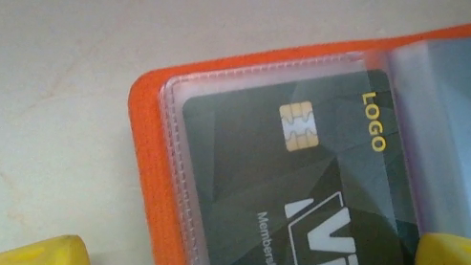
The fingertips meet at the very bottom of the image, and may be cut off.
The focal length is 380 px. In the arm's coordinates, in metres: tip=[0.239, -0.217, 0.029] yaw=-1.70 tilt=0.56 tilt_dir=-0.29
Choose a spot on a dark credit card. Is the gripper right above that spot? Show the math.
Dark credit card: pixel (311, 233)
Where the gripper would land: (251, 254)
Offset right in the image ≈ 0.014 m
Offset up in the image ≈ 0.006 m
Image right, in the arm's axes = (cos(yaw), sin(yaw)) = (cos(-1.70), sin(-1.70)) = (-0.129, -0.992)
Image up, in the arm's axes = (-sin(yaw), cos(yaw)) = (0.992, -0.129)
Move = offset right × image right + offset up × image up = 0.014 × (-0.129, -0.992) + 0.006 × (0.992, -0.129) = (0.004, -0.015) m
Goal = tip + move = (0.239, -0.217) + (0.004, -0.015) = (0.243, -0.232) m
Length of the move = √(0.004² + (-0.015)²) = 0.016 m
Lined up (within 0.02 m)? 0.016 < 0.02, so yes
